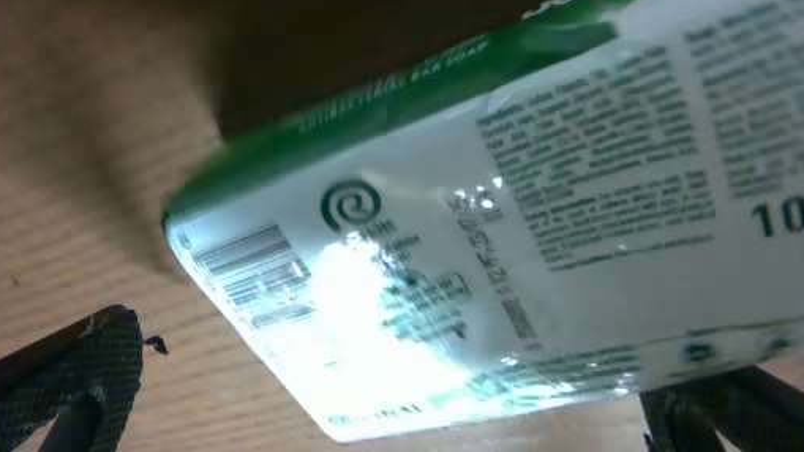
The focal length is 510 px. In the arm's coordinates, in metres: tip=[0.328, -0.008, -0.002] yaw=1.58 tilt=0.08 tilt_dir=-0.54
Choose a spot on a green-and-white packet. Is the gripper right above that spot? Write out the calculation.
Green-and-white packet: pixel (571, 222)
Going straight down, the gripper lands at: (381, 353)
Error right in the image ≈ 0.024 m
Error up in the image ≈ 0.041 m
Image right, in the arm's axes = (cos(yaw), sin(yaw)) = (cos(1.58), sin(1.58)) = (-0.009, 1.000)
Image up, in the arm's axes = (-sin(yaw), cos(yaw)) = (-1.000, -0.009)
Move = error right × image right + error up × image up = 0.024 × (-0.009, 1.000) + 0.041 × (-1.000, -0.009) = (-0.041, 0.024) m
Goal = tip + move = (0.328, -0.008) + (-0.041, 0.024) = (0.287, 0.016) m
Distance to move = √((-0.041)² + 0.024²) = 0.048 m
Lined up (within 0.02 m)? 0.048 ≥ 0.02, so no
